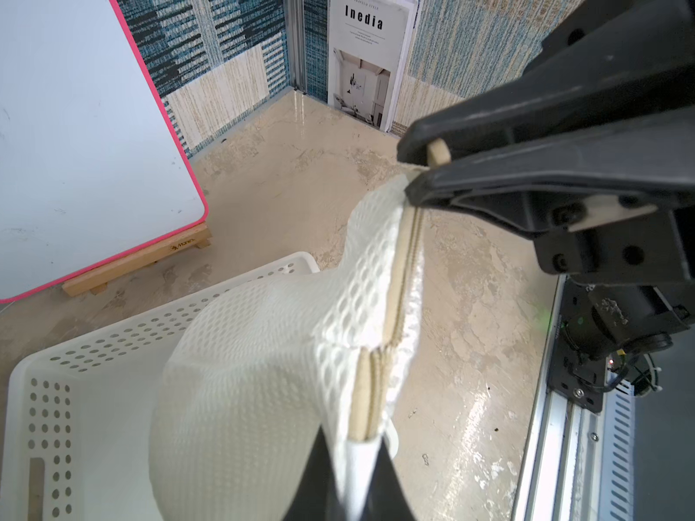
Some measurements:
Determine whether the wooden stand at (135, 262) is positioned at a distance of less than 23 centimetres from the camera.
no
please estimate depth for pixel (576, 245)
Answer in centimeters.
approximately 11.1 centimetres
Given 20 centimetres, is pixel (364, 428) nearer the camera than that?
yes
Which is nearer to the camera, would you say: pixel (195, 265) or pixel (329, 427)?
pixel (329, 427)
